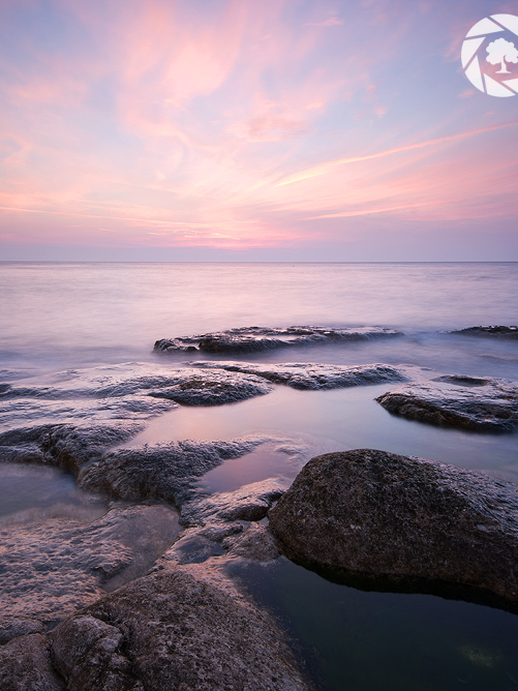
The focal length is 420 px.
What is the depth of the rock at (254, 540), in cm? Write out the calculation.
Opposite edges: (222, 543), (276, 543)
Real size ≈ 29.6 cm
Size in the image = 276 − 222 = 54 px
Depth = focal length × real size ÷ size in the image = 420 × 29.6 ÷ 54 = 230.2 cm
